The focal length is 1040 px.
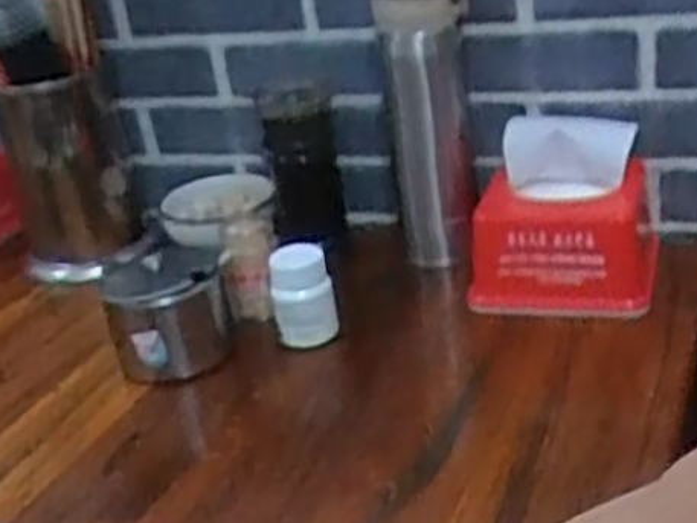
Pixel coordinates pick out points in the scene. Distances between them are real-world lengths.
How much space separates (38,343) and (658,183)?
1.603 feet

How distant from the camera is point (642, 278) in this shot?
71.3 centimetres

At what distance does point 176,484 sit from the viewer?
1.956ft

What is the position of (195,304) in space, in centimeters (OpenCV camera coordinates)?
(-10.4, 2.9, 72.0)

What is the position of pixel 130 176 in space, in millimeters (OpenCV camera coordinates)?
(-202, -79, 988)

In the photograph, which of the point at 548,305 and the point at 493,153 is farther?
the point at 493,153

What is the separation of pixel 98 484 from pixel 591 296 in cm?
35.3

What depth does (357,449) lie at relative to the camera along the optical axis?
615mm

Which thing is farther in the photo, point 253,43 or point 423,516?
point 253,43

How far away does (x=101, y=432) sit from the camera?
67.0 cm

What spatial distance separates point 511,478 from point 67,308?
0.465m

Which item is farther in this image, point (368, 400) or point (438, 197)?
point (438, 197)

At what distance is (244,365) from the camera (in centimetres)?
72.9

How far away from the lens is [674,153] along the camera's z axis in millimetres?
767

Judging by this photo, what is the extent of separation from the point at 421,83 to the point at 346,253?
18.0cm

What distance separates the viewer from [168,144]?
96.7 centimetres

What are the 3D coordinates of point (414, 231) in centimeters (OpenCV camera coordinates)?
(5.2, -2.4, 82.7)

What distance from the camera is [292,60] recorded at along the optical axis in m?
0.848

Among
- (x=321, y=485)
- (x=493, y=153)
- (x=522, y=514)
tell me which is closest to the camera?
(x=522, y=514)

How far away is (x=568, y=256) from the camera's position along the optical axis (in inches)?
28.02

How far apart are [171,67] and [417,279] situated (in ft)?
1.199

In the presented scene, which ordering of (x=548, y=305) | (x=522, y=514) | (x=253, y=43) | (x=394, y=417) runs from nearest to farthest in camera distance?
1. (x=522, y=514)
2. (x=394, y=417)
3. (x=548, y=305)
4. (x=253, y=43)

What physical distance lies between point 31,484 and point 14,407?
0.355 ft
